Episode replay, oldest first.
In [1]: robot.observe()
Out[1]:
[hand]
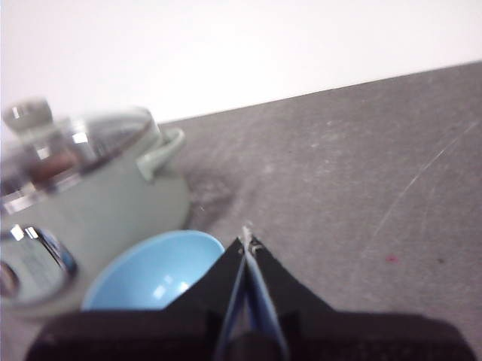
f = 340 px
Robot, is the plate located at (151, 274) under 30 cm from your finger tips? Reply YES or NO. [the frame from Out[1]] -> YES
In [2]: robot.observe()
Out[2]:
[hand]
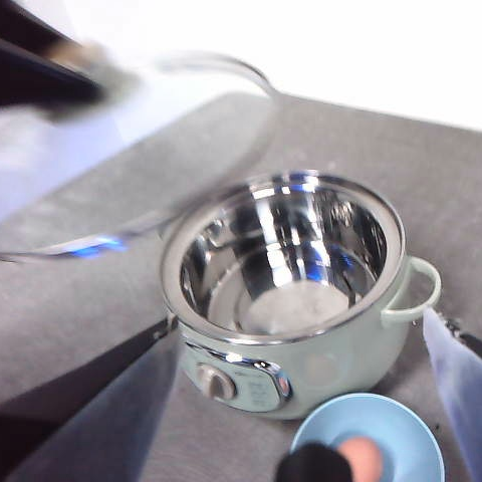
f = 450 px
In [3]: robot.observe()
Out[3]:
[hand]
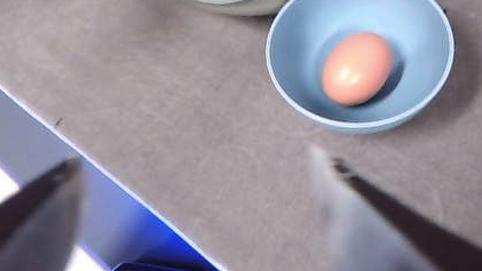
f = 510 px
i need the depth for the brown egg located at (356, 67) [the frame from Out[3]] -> about 35.7 cm
